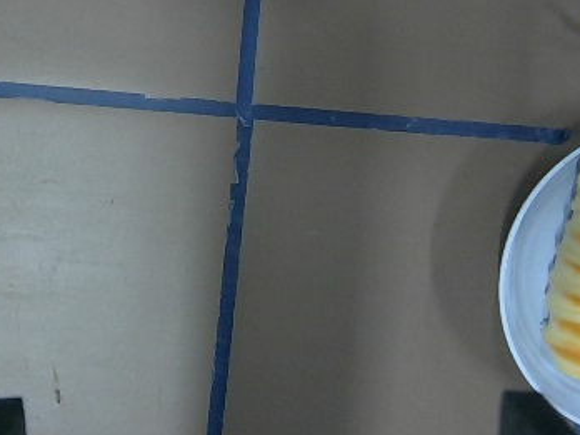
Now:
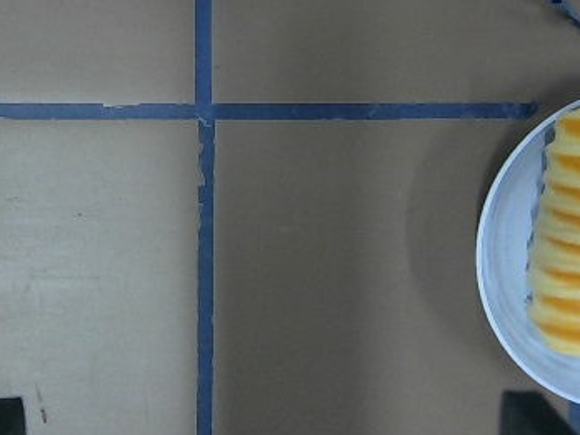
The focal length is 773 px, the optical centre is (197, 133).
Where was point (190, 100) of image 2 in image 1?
[231, 99]
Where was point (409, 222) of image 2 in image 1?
[434, 236]
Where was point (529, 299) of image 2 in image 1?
[545, 321]
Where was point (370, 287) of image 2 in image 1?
[391, 297]
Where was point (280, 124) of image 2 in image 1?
[317, 129]
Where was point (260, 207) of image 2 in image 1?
[290, 209]
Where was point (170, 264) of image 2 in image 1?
[196, 258]
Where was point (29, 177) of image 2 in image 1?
[65, 161]
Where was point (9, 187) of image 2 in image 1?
[44, 169]
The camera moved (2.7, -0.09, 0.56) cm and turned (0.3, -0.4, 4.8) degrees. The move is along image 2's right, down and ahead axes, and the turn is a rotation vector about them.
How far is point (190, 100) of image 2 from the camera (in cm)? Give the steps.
In image 1: (231, 99)
Lens distortion: small
Without the rotation = (231, 99) rotated by (-0.3, 0.4, -4.8) degrees = (234, 100)
Shift in x = 234 - 190 = 44 px
Pixels from centre = 234 - 197 = 37 px
Depth = (focal length · move right - pixels from centre · move ahead) / shift = (773 · 2.7 - 37 · 0.56) / 44 = (2087.1 - 20.72) / 44 = 2066.38 / 44 = 47.0 cm
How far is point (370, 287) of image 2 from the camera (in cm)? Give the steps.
In image 1: (391, 297)
Lens distortion: small
Without the rotation = (391, 297) rotated by (-0.3, 0.4, -4.8) degrees = (410, 284)
Shift in x = 410 - 370 = 40 px
Pixels from centre = 410 - 197 = 213 px
Depth = (focal length · move right - pixels from centre · move ahead) / shift = (773 · 2.7 - 213 · 0.56) / 40 = (2087.1 - 119.28) / 40 = 1967.82 / 40 = 49.2 cm
